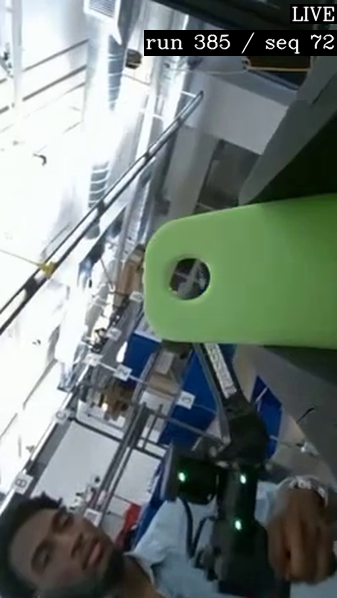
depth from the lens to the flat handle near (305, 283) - 0.09 meters
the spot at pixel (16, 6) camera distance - 2.80 meters
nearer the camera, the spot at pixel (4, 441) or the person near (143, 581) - The person near (143, 581)
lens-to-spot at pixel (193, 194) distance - 5.24 meters
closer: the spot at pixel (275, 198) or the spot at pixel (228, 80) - The spot at pixel (275, 198)
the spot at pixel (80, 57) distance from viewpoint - 3.75 meters
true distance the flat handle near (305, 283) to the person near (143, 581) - 0.66 meters
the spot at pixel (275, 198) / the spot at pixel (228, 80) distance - 5.35 meters
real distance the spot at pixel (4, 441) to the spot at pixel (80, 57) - 3.56 meters
